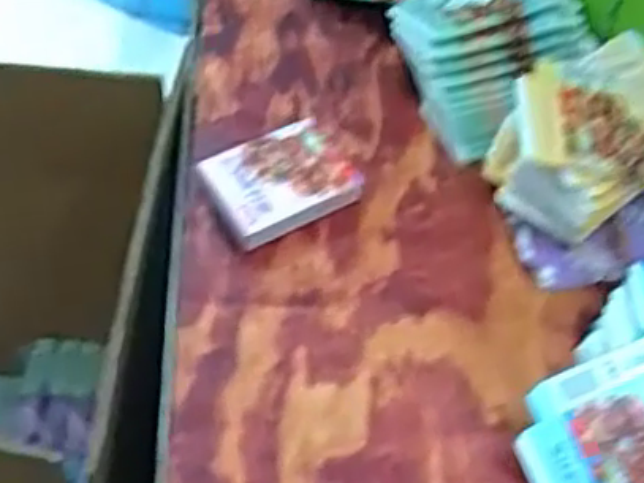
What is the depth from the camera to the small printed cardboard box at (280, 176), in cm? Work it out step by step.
Edges: (216, 213), (344, 155)
Actual span across the line of sight: about 9.5 cm
Apparent span = sqrt((344 - 216)^2 + (213 - 155)^2) = 141 px
Focal length: about 960 px
Depth = focal length * actual span / apparent span = 960 * 9.5 / 141 = 64.7 cm
